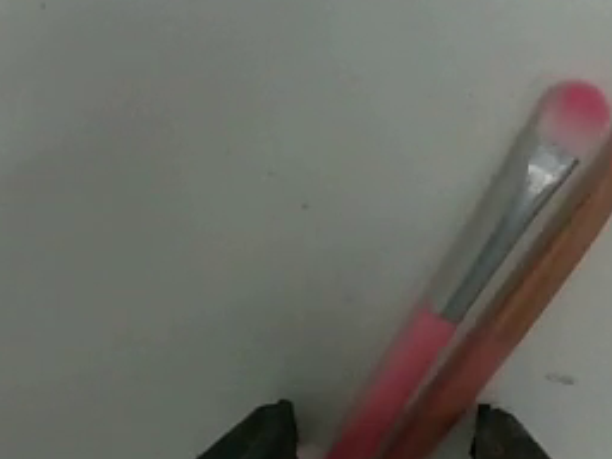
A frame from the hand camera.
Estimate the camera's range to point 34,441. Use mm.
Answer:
159 mm
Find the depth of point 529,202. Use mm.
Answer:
134 mm
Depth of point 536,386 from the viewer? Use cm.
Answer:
14.3 cm
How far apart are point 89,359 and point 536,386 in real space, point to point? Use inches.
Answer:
2.8 in
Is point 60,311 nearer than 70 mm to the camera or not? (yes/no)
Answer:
No
